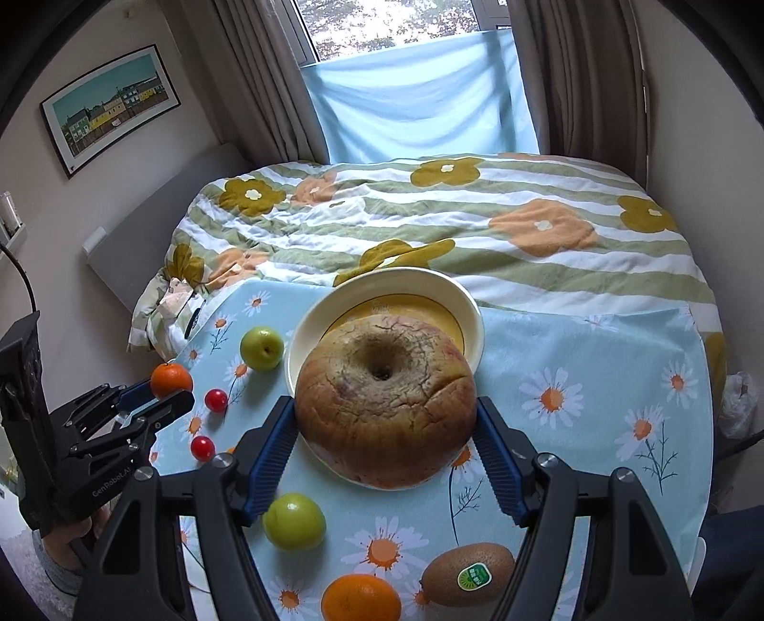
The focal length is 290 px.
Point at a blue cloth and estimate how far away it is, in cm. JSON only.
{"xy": [452, 93], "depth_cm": 104.4}
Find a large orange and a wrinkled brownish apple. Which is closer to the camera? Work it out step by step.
Large orange: at (171, 376), depth ~ 17.6 cm
Wrinkled brownish apple: at (386, 397), depth ~ 9.1 cm
Compare the depths: 9.1 < 17.6
Closer to the camera: wrinkled brownish apple
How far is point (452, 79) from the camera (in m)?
0.982
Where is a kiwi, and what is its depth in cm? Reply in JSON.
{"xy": [486, 563], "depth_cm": 13.3}
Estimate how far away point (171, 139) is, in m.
1.031
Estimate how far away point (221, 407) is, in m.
0.311
